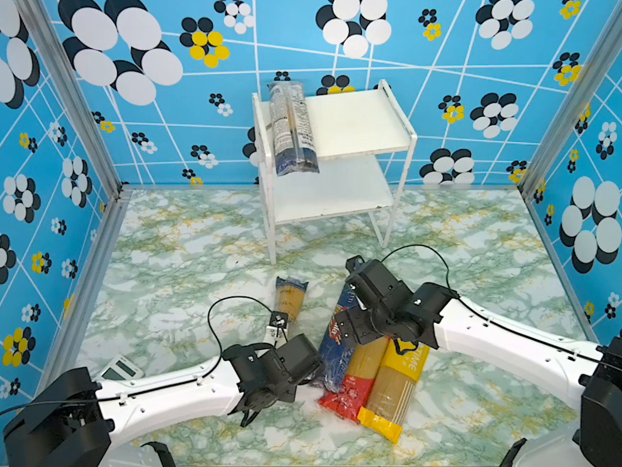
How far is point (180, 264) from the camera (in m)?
1.07
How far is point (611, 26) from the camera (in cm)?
89.3
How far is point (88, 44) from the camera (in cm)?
94.0
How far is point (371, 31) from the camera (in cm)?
92.7
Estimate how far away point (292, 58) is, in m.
0.97
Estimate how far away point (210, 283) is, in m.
1.03
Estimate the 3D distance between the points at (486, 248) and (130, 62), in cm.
96.7
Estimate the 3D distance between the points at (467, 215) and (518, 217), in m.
0.14
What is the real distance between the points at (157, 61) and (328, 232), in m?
0.58
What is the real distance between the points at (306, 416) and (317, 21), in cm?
80.7
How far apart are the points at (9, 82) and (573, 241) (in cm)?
130.5
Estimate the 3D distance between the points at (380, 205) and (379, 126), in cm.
18.0
